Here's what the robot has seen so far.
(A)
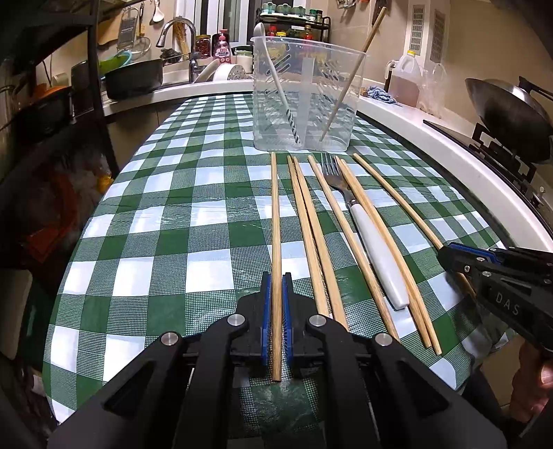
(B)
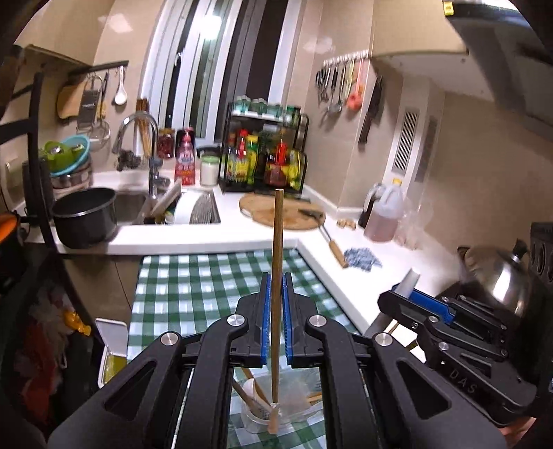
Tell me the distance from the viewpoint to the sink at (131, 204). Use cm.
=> It's 73.7 cm away.
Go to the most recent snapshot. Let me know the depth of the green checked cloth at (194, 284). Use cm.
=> About 48.5 cm.
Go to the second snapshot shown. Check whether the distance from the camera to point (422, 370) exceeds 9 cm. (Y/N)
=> N
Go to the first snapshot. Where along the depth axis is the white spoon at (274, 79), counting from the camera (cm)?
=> Roughly 21.4 cm.
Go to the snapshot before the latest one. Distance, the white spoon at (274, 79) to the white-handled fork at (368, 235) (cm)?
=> Around 20.6 cm, point to point.
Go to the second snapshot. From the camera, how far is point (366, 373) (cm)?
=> I'd estimate 6.2 cm.
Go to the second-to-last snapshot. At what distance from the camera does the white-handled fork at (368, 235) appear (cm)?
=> It's roughly 15.2 cm from the lens.
